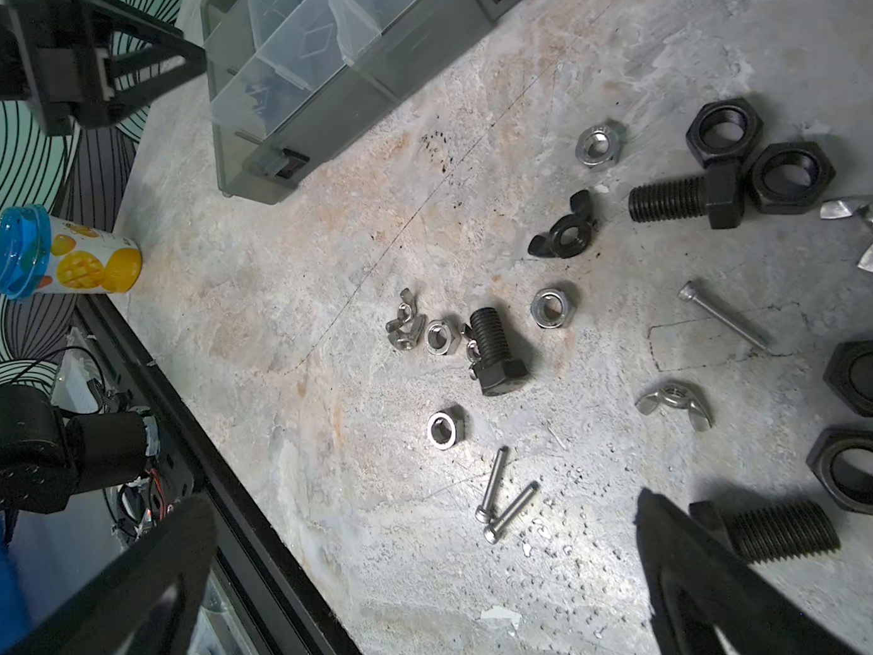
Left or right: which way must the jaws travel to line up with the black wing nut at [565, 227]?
right
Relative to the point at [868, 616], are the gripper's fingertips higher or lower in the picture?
higher
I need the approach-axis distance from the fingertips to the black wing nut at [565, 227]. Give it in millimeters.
131 millimeters
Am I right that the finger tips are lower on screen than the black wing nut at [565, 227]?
yes
